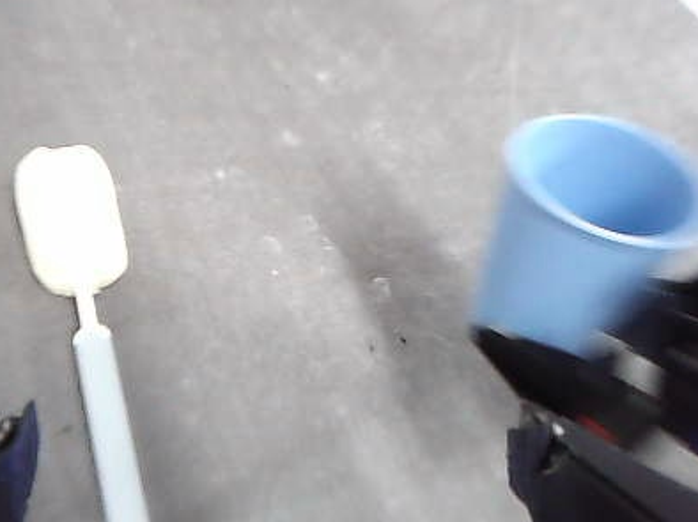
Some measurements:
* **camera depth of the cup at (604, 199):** 39.8 cm
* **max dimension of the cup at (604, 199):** 11.2 cm
